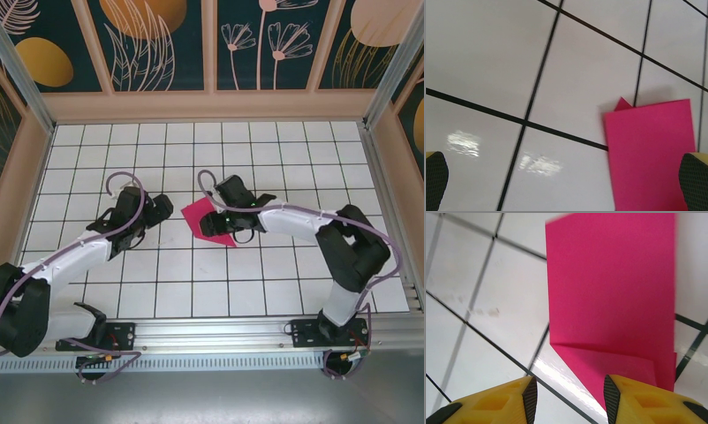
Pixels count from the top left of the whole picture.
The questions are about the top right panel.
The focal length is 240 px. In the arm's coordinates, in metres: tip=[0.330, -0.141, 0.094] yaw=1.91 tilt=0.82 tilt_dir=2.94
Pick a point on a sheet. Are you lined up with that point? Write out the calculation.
Sheet: pixel (649, 163)
Going straight down, the gripper lands at: (502, 148)
Gap right in the picture ≈ 0.136 m
Gap up in the picture ≈ -0.018 m
Picture right, in the arm's axes = (cos(yaw), sin(yaw)) = (cos(1.91), sin(1.91)) = (-0.333, 0.943)
Picture up, in the arm's axes = (-sin(yaw), cos(yaw)) = (-0.943, -0.333)
Move = gap right × picture right + gap up × picture up = 0.136 × (-0.333, 0.943) + (-0.018) × (-0.943, -0.333) = (-0.028, 0.134) m
New position = tip + move = (0.330, -0.141) + (-0.028, 0.134) = (0.302, -0.007) m
Distance to move = √((-0.028)² + 0.134²) = 0.137 m
Lined up (within 0.02 m)? 0.137 ≥ 0.02, so no
